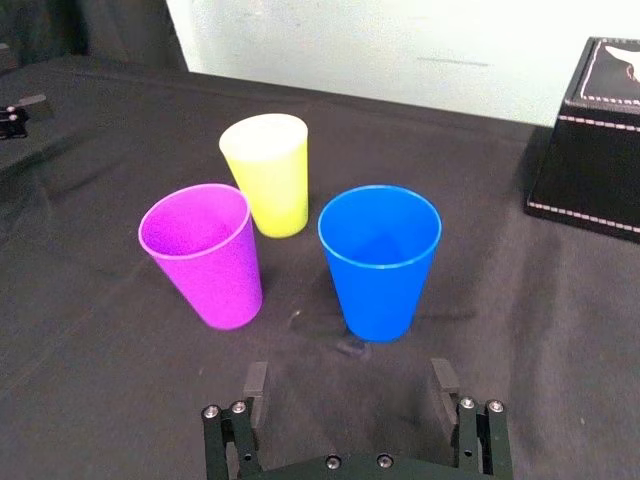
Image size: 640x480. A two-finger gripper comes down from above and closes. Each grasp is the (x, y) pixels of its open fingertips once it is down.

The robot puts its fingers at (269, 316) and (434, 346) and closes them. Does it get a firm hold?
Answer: No

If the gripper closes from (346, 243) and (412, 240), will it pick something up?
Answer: No

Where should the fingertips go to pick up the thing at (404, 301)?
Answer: [[305, 261], [456, 262]]

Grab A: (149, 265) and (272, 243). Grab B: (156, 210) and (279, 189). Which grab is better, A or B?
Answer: A

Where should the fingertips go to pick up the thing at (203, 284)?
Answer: [[141, 281], [273, 227]]

